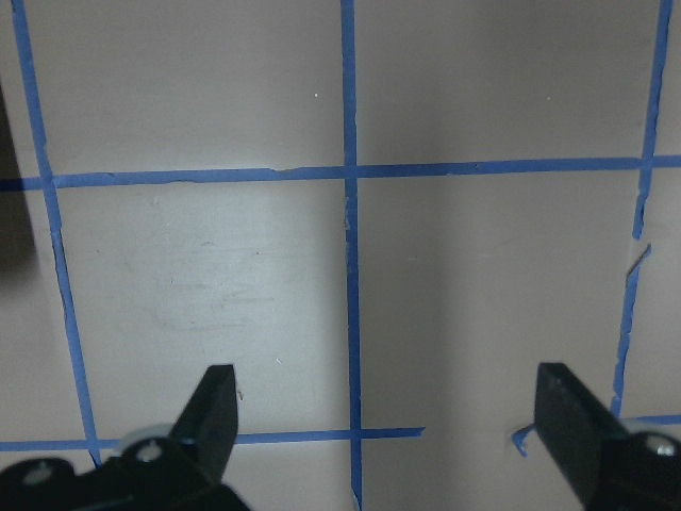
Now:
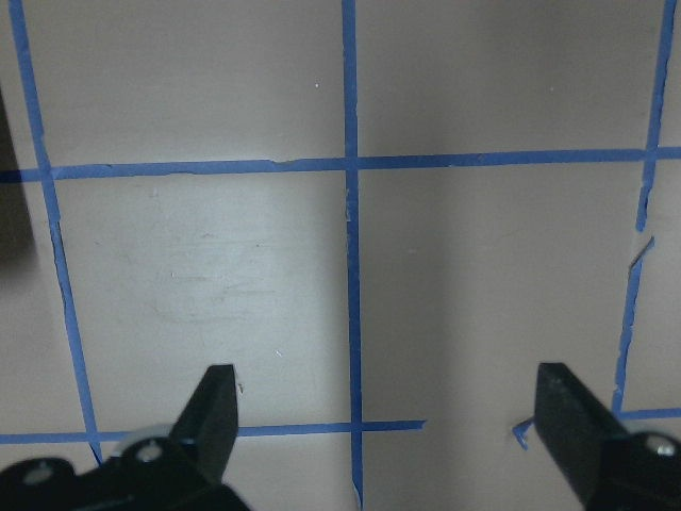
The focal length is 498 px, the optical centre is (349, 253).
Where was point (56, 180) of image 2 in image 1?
[58, 188]
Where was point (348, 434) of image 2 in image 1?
[347, 442]
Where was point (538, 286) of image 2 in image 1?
[537, 294]
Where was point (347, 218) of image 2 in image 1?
[346, 226]
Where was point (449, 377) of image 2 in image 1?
[448, 384]
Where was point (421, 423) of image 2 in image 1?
[420, 430]
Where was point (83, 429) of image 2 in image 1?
[82, 437]
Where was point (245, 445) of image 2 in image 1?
[244, 453]
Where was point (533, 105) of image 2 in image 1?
[530, 115]
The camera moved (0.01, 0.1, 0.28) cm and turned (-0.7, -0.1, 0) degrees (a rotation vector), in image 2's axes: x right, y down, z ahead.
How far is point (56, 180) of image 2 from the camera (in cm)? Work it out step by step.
Same point in image 1: (58, 188)
Lens distortion: small
With the camera's turn undone = (58, 188) rotated by (0.7, 0.1, 0) degrees = (59, 182)
Shift in x = 59 - 56 = 3 px, too small to triangulate
Depth by eye ≈ 38.6 cm
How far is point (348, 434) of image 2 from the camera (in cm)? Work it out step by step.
Same point in image 1: (347, 442)
Lens distortion: small
With the camera's turn undone = (347, 442) rotated by (0.7, 0.1, 0) degrees = (348, 435)
Shift in y = 435 - 434 = 1 px, too small to triangulate
Depth by eye ≈ 45.6 cm
